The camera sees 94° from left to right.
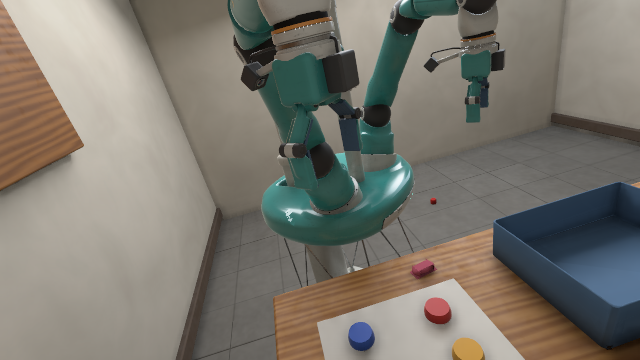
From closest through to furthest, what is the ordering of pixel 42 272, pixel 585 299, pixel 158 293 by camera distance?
pixel 585 299 < pixel 42 272 < pixel 158 293

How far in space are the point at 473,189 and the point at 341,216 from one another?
187.2cm

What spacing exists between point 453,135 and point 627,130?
125.8 centimetres

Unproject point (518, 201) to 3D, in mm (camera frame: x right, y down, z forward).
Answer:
(1364, 148, 2075)

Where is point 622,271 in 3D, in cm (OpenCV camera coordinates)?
(62.0, 18.8, 61.9)

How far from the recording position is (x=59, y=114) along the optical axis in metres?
1.002

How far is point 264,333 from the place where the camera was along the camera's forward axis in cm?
155.5

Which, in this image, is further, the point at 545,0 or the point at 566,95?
the point at 566,95

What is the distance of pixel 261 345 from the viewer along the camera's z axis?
1495 mm

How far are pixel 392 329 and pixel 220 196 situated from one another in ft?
7.743

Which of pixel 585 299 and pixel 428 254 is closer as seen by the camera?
pixel 585 299

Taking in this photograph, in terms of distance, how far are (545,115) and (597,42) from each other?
28.54 inches

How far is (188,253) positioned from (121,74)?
3.518 feet

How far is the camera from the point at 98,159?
1.223 metres

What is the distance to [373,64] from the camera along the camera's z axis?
2.497 m

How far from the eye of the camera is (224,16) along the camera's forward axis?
2.173m

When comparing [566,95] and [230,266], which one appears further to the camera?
[566,95]

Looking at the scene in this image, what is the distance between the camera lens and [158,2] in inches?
81.50

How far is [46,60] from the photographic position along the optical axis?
1086mm

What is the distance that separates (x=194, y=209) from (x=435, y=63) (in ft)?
6.385

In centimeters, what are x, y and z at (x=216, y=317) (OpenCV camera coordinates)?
(-59.1, 78.5, 172.6)

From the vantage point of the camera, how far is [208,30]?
2187 millimetres

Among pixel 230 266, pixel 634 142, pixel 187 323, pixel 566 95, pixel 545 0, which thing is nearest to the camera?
pixel 187 323
